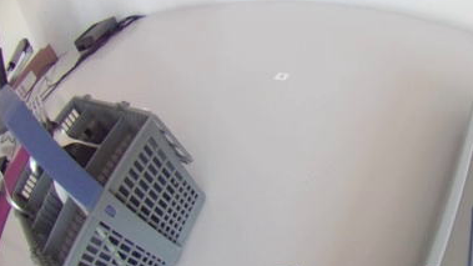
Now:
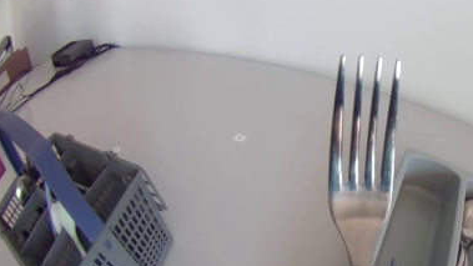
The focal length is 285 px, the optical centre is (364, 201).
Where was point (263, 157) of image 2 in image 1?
[310, 94]
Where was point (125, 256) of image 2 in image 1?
[136, 222]
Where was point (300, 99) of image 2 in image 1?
[348, 32]
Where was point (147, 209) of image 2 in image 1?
[166, 162]
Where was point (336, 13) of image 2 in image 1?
out of view
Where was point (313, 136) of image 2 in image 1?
[368, 68]
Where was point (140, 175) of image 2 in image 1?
[152, 123]
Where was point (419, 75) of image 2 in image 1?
out of view
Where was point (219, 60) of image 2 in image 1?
[253, 7]
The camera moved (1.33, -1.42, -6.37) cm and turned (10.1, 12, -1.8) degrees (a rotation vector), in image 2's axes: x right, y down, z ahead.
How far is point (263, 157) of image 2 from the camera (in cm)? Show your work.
Match in image 1: (310, 94)
Lens distortion: too large to triangulate
Depth by eye ≈ 39.3 cm
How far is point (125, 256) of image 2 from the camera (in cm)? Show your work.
Match in image 1: (136, 222)
Lens distortion: too large to triangulate
Depth by eye ≈ 18.4 cm
